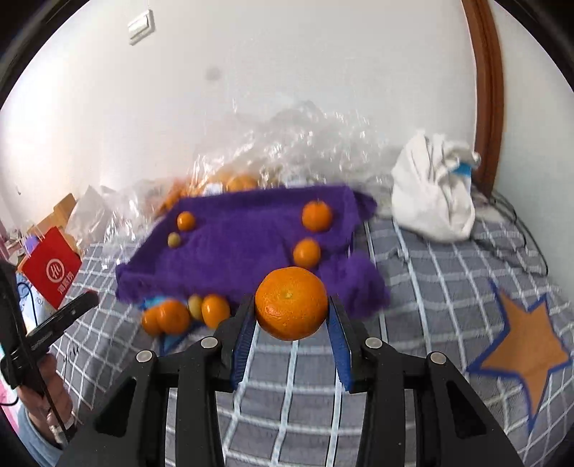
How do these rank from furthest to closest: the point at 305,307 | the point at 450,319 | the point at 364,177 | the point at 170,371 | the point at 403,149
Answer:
the point at 364,177
the point at 403,149
the point at 450,319
the point at 305,307
the point at 170,371

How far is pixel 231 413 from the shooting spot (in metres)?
0.15

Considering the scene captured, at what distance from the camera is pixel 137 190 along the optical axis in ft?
1.38

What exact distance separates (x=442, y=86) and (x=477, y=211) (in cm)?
29.3

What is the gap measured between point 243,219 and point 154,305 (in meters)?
0.20

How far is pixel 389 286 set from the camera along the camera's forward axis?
225 mm

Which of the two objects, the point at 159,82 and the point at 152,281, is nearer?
the point at 152,281

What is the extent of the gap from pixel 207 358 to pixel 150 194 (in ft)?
1.63

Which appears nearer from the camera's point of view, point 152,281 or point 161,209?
point 152,281

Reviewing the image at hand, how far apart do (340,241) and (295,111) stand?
1.011 ft

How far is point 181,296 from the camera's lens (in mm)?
247

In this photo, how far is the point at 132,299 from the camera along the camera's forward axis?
10.37 inches

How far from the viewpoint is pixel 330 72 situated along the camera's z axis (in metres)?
0.35

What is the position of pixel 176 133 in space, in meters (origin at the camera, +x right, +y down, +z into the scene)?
(-0.295, -0.287, 0.461)

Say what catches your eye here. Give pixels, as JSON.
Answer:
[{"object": "crinkled clear plastic bag", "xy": [287, 144]}, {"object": "red paper bag", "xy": [50, 268]}]

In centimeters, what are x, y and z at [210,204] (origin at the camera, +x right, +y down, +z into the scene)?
(-15.4, -7.7, 39.7)

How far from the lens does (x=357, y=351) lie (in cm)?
7.0

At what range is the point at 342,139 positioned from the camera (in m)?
0.38
